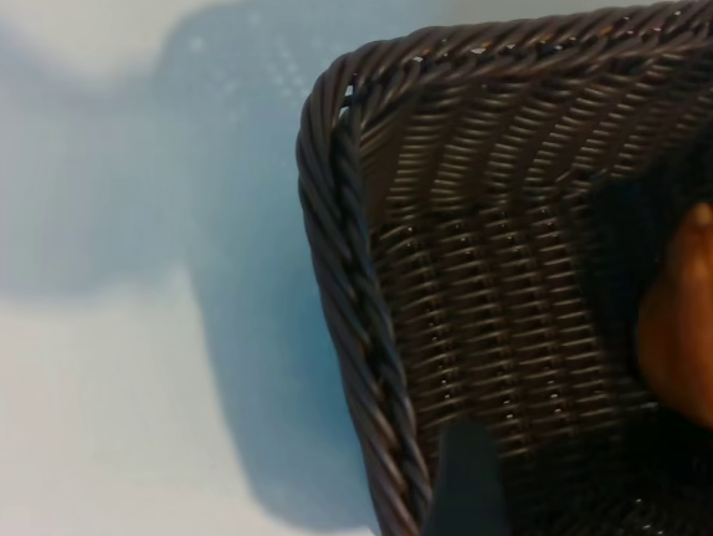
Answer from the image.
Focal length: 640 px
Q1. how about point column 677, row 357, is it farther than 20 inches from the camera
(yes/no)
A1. no

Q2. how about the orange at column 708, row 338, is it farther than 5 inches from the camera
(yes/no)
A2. yes

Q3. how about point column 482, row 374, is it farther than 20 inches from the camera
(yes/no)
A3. no

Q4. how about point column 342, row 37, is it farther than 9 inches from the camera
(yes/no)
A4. yes

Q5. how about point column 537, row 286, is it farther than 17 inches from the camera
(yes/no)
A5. no

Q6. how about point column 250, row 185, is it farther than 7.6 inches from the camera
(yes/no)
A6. yes

